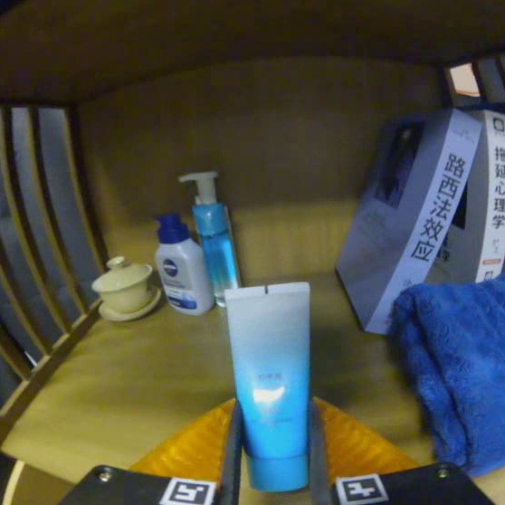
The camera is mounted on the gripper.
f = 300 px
Depth estimate for the folded blue towel @ column 504, row 362, please. Give it in m. Number only. Answer: 0.144
Planning a pinch grasp: is the blue tube @ column 270, row 380 narrower than the 0.016 m finger gap? Answer: no
As seen in the photo, which lies farther from the camera: the dark blue cap @ column 171, row 230 or the blue tube @ column 270, row 380? Answer: dark blue cap
Q: distance between the saucer @ column 130, row 312 and the wooden worktop @ column 124, row 380? Give it in m. Number only. Answer: 0.118
Q: distance between the dark blue cap @ column 171, row 230 and the folded blue towel @ column 504, row 362? Give it in m. Number only. Answer: 0.324
whats closer to the camera the wooden worktop @ column 124, row 380 or the saucer @ column 130, row 312 Answer: wooden worktop
